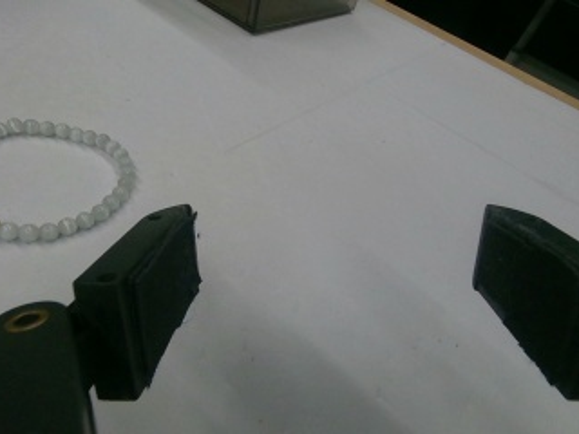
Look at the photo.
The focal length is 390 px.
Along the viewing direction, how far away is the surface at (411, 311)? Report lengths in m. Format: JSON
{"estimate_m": 0.145}
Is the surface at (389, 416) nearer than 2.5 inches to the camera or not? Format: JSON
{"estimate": false}
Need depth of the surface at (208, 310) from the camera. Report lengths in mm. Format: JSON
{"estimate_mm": 129}
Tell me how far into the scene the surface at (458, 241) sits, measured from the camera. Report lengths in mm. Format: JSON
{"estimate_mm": 177}
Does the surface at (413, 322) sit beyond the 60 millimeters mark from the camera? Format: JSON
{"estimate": true}
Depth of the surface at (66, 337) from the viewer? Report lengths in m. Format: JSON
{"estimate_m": 0.058}
